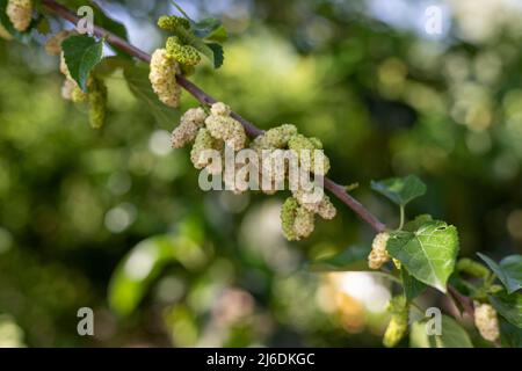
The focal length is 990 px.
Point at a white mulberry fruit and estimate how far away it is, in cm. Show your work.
Location: (486, 321)
Endpoints: (480, 304), (493, 341)
Size in the image = √((493 − 480)² + (341 − 304)²) = 39 px
Physical size ≈ 1.5 cm
Depth = focal length × physical size ÷ size in the image = 990 × 1.5 ÷ 39 = 38.1 cm
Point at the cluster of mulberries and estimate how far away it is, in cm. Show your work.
Location: (239, 180)
Endpoints: (186, 113), (332, 218)
Size in the image = √((332 − 186)² + (218 − 113)²) = 180 px
Physical size ≈ 6.6 cm
Depth = focal length × physical size ÷ size in the image = 990 × 6.6 ÷ 180 = 36.3 cm
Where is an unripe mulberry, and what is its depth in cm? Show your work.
Location: (165, 78)
Endpoints: (158, 49), (172, 106)
Size in the image = √((172 − 158)² + (106 − 49)²) = 59 px
Physical size ≈ 2.2 cm
Depth = focal length × physical size ÷ size in the image = 990 × 2.2 ÷ 59 = 36.9 cm
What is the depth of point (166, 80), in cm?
36.8
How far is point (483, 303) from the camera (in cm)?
39.8
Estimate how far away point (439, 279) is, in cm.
33.2
